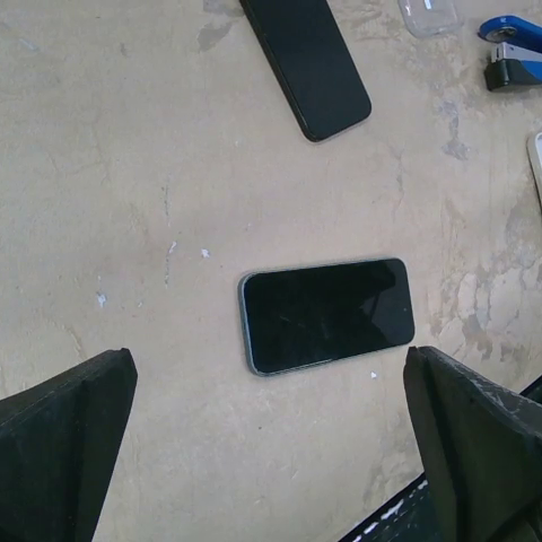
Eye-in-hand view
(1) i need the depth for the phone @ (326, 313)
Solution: 0.357m.
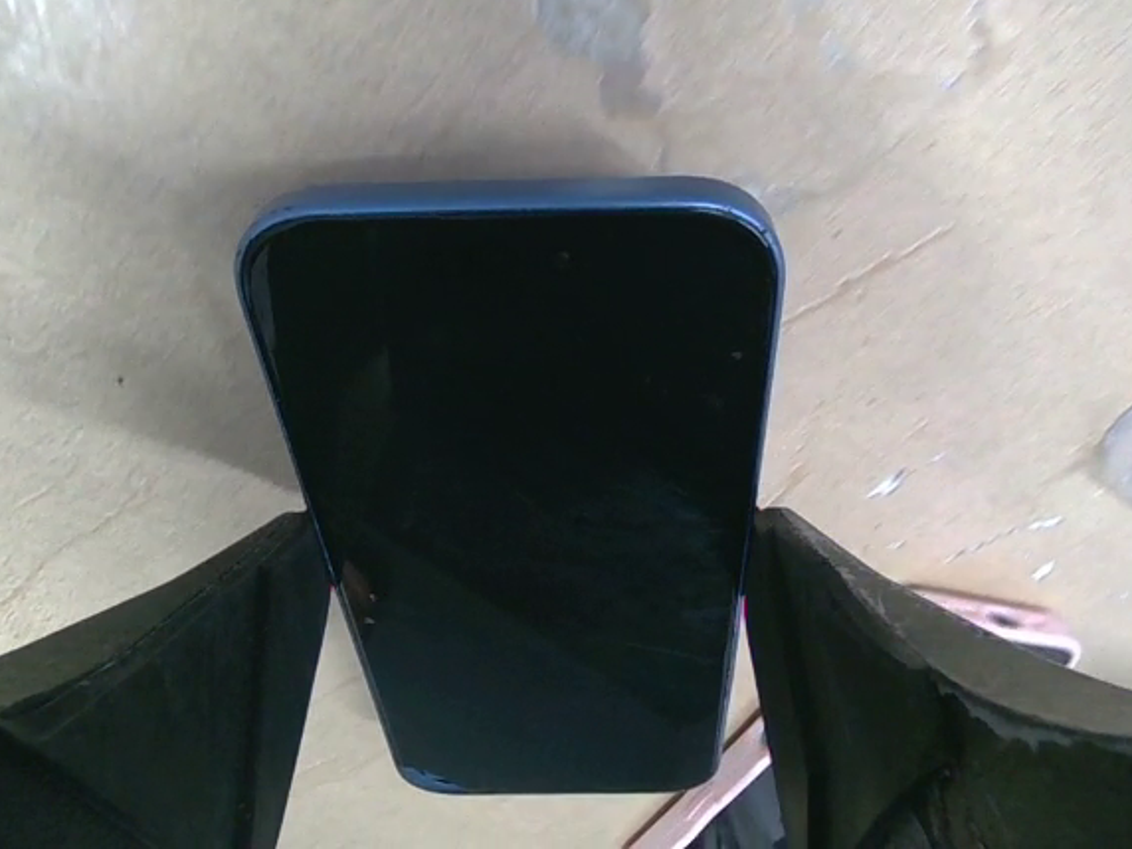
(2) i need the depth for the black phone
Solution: 0.114m.
